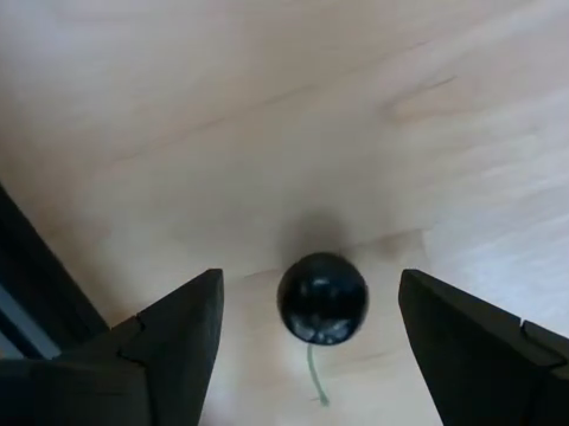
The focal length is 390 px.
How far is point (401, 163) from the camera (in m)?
0.103
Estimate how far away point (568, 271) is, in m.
0.119
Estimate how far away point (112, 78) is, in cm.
9.4
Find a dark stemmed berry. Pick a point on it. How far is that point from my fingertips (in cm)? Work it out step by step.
Where the fingertips would meet: at (302, 284), depth ≈ 11.0 cm
Dark stemmed berry: at (323, 299), depth ≈ 10.8 cm
Forward = object depth - fingertip depth = 10.8 - 11.0 = -0.2 cm
Right of the fingertips ≈ 0.6 cm
Down from the fingertips ≈ 0.4 cm
Total distance = √(forward² + right² + down²) = √((-0.2)² + 0.6² + 0.4²) = 0.7 cm
